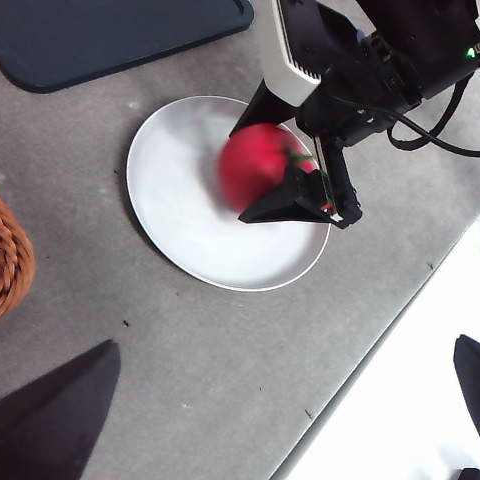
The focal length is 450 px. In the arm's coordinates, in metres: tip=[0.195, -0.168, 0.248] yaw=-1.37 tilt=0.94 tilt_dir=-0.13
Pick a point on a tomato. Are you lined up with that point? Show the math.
Tomato: at (252, 165)
Going straight down, the gripper lands at: (152, 438)
Offset right in the picture ≈ 0.036 m
Offset up in the picture ≈ 0.185 m
Picture right, in the arm's axes = (cos(yaw), sin(yaw)) = (cos(-1.37), sin(-1.37)) = (0.199, -0.980)
Picture up, in the arm's axes = (-sin(yaw), cos(yaw)) = (0.980, 0.199)
Move = offset right * picture right + offset up * picture up = 0.036 * (0.199, -0.980) + 0.185 * (0.980, 0.199) = (0.188, 0.002) m
Target = tip + move = (0.195, -0.168) + (0.188, 0.002) = (0.383, -0.166) m
Length of the move = sqrt(0.188^2 + 0.002^2) = 0.188 m
Lined up (within 0.02 m)? 0.188 >= 0.02, so no
